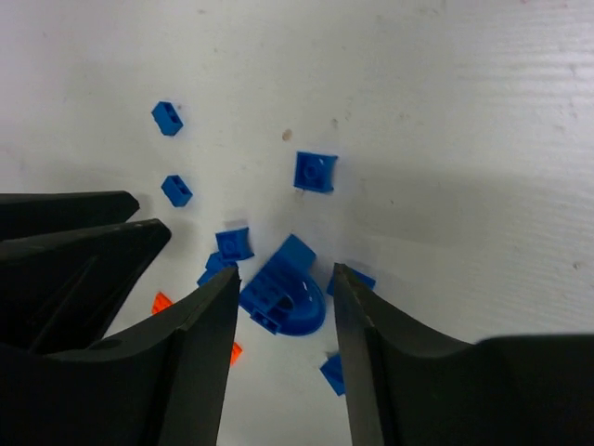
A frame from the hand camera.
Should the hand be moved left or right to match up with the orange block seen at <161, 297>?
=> The orange block seen at <161, 297>? left.
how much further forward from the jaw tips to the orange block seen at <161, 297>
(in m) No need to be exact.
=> It's 0.03 m.
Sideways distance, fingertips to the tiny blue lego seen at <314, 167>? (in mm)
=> My estimate is 12 mm right.
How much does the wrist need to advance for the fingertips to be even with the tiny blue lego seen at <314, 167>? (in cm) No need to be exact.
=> Approx. 4 cm.
